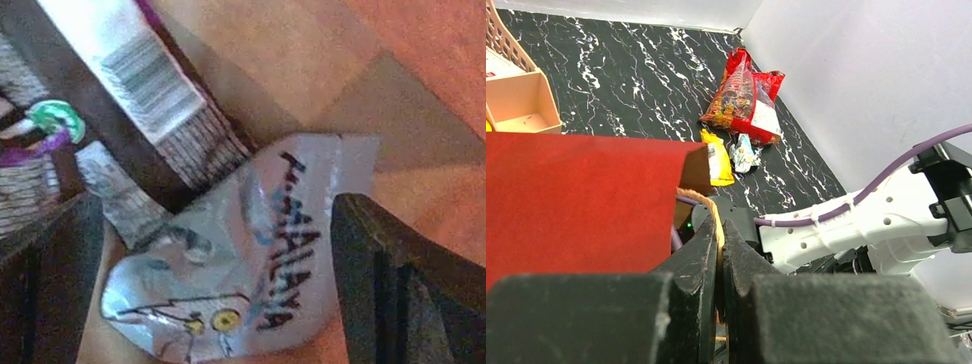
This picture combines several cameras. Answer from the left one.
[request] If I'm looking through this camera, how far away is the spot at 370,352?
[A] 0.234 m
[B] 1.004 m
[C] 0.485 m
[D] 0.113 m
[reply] D
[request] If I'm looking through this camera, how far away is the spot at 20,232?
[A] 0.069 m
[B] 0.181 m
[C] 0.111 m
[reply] C
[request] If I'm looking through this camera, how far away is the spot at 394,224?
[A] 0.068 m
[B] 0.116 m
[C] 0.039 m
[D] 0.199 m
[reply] B
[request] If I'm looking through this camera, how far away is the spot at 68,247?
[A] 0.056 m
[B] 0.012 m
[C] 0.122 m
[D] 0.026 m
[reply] C
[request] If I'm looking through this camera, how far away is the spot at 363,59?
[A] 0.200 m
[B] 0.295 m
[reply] A
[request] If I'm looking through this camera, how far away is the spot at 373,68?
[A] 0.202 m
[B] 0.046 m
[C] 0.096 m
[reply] A
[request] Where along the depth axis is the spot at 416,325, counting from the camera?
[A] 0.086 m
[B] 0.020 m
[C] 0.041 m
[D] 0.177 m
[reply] A
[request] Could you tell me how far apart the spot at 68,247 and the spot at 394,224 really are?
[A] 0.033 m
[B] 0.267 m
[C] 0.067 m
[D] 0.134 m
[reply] C
